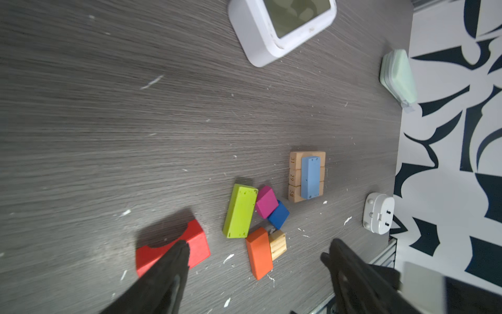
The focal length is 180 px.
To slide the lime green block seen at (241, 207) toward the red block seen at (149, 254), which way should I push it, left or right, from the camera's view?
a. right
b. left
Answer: b. left
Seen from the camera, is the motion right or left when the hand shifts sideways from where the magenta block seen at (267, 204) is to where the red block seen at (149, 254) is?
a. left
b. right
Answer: a. left
